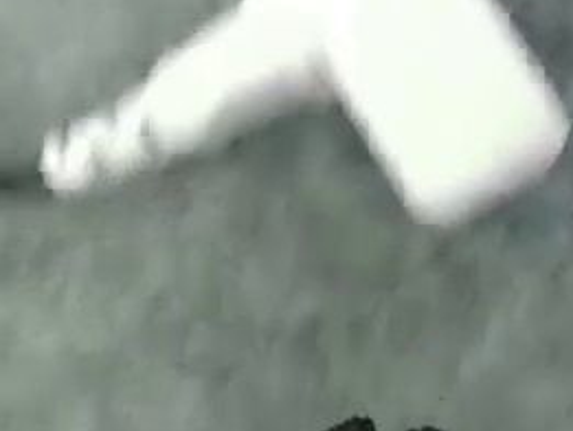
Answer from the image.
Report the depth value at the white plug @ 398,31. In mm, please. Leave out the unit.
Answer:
115
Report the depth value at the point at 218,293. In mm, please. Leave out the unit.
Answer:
142
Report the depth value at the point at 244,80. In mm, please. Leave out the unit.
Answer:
125
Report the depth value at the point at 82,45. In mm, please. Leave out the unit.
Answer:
149
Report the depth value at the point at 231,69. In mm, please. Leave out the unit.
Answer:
125
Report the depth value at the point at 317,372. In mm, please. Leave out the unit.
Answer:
140
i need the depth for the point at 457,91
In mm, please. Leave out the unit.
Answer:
112
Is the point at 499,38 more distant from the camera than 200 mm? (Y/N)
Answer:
N.
